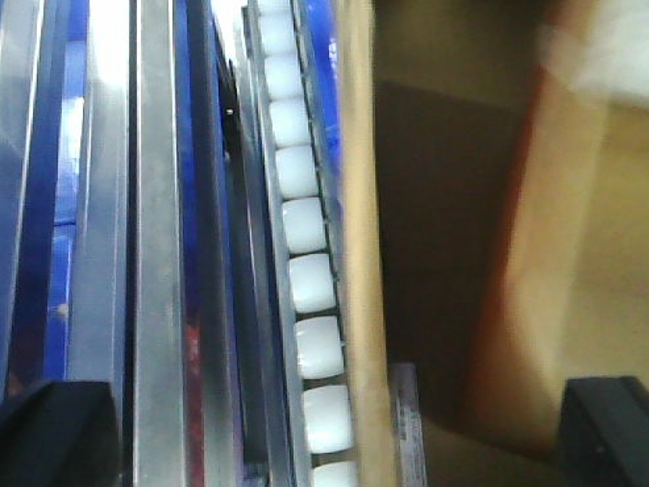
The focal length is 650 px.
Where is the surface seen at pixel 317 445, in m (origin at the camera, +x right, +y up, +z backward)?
(-0.003, -0.098, -0.319)

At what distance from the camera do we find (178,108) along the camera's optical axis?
377 mm

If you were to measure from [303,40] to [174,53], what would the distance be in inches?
3.32

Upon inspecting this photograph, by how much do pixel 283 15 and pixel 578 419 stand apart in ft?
1.266

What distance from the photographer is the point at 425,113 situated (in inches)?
14.14

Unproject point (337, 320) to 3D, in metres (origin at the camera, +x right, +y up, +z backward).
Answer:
(0.007, -0.041, -0.346)

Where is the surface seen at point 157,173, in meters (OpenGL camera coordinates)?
(-0.092, 0.039, -0.360)

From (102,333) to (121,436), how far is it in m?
0.052

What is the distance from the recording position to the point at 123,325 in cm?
31.9

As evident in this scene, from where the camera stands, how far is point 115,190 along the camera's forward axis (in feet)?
1.163

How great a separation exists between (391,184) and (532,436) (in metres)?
0.147

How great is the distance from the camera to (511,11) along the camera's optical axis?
0.369 metres

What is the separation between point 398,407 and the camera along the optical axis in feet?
0.970

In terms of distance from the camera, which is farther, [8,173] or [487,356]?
[8,173]

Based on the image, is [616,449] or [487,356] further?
[487,356]

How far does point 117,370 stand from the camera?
1.006 ft

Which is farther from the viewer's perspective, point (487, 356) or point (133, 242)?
point (133, 242)

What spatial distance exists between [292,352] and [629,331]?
0.534 ft

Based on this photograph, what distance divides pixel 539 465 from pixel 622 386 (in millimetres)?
203

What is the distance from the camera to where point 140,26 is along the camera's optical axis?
0.406 meters

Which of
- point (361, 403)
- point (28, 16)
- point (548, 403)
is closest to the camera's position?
point (361, 403)

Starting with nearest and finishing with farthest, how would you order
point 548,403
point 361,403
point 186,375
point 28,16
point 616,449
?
point 616,449 < point 361,403 < point 548,403 < point 186,375 < point 28,16

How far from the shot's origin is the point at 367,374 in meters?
0.130
